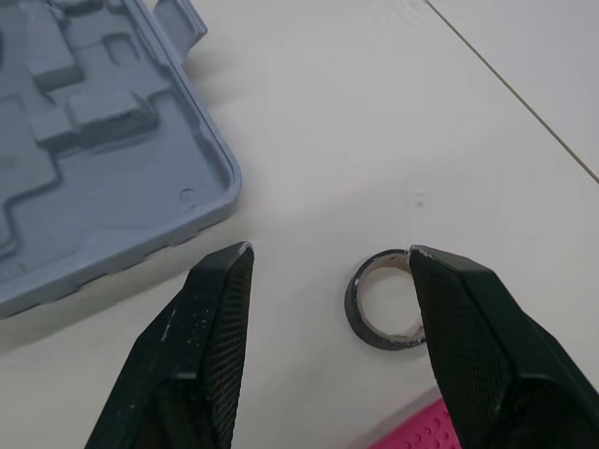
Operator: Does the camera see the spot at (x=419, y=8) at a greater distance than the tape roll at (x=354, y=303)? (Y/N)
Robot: Y
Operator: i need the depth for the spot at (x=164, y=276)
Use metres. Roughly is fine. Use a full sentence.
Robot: In camera coordinates, the spot at (x=164, y=276) has a depth of 0.16 m.
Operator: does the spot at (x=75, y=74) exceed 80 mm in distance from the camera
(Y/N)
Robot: Y
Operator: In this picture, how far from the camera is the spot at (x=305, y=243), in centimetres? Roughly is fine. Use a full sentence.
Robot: The spot at (x=305, y=243) is at a depth of 17 cm.
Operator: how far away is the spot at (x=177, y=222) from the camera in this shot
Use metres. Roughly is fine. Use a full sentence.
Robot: The spot at (x=177, y=222) sits 0.14 m from the camera.
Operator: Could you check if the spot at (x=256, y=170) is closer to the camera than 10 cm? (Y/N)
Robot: N
